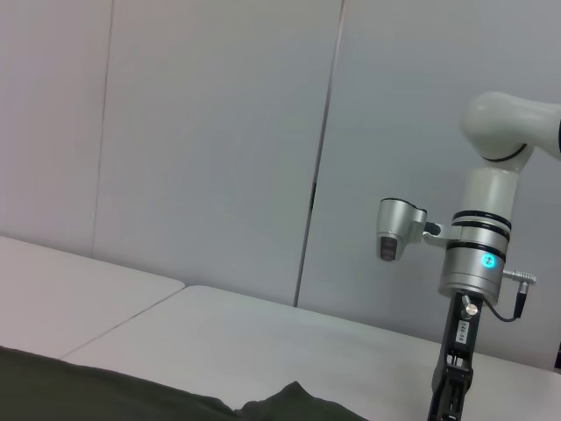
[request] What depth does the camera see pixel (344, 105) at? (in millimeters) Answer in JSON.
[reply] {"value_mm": 806}
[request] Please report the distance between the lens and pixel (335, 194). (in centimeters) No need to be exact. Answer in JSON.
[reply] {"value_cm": 83}
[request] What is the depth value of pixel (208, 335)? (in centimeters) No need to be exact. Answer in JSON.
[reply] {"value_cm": 71}
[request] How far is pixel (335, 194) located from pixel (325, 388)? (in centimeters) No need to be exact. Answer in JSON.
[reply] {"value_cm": 32}
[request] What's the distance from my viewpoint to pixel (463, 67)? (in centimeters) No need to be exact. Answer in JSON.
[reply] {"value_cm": 75}
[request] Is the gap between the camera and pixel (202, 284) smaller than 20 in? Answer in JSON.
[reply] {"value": false}
